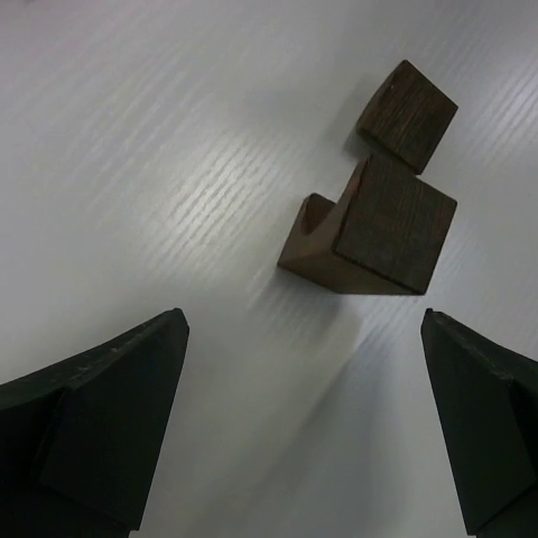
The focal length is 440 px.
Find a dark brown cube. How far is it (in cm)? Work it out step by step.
Location: (405, 120)
Endpoints: (375, 93), (441, 137)
Size in the image = √((441 − 375)² + (137 − 93)²) = 79 px
Real size ≈ 3.1 cm
Distance = focal length × real size ÷ size in the image = 440 × 3.1 ÷ 79 = 17.3 cm
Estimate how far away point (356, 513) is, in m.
0.171
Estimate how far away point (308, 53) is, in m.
0.175
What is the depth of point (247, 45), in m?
0.167
